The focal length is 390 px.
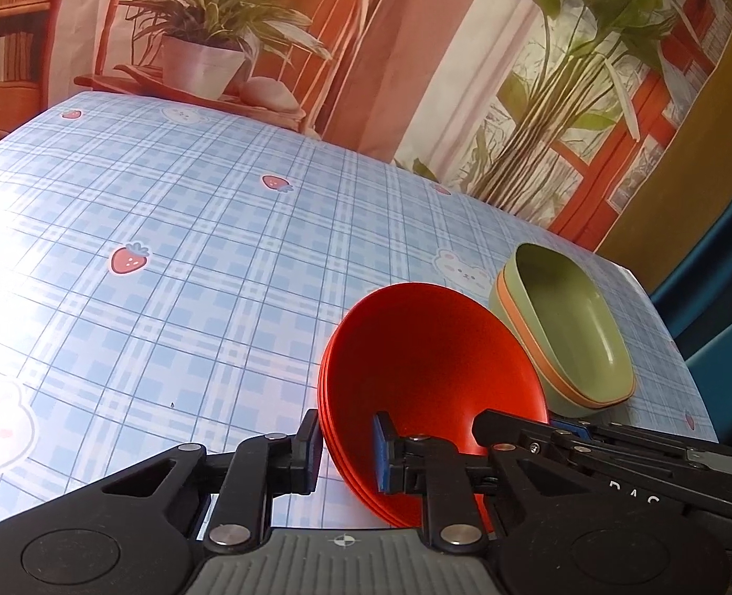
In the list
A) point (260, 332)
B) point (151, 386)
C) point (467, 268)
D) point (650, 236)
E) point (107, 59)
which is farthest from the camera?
point (650, 236)

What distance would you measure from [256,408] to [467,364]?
108mm

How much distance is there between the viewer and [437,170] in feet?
1.811

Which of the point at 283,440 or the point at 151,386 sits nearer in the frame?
the point at 283,440

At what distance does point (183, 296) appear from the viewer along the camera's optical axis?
0.657 ft

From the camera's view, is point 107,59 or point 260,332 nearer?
point 260,332

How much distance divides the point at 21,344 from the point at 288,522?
15.4cm

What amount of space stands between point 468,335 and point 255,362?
108 mm

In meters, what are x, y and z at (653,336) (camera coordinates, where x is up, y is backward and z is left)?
(-0.045, -0.426, -0.388)

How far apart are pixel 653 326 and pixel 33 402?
0.648 meters

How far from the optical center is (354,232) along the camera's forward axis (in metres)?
0.309

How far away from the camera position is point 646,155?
0.466 meters

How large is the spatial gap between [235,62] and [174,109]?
138 millimetres

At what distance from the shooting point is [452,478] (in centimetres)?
7.8

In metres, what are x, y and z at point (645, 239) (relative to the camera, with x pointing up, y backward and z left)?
(0.112, -0.574, -0.502)

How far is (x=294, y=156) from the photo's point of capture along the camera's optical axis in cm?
37.0

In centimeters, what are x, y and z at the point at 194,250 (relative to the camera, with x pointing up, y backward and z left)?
(3.1, -22.9, 10.6)

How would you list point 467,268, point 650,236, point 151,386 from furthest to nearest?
point 650,236 > point 467,268 > point 151,386

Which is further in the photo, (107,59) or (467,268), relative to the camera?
(107,59)

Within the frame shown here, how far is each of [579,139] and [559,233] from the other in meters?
0.159

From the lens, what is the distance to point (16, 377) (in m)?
0.126

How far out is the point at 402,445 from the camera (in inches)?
4.06

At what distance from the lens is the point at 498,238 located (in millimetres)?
410
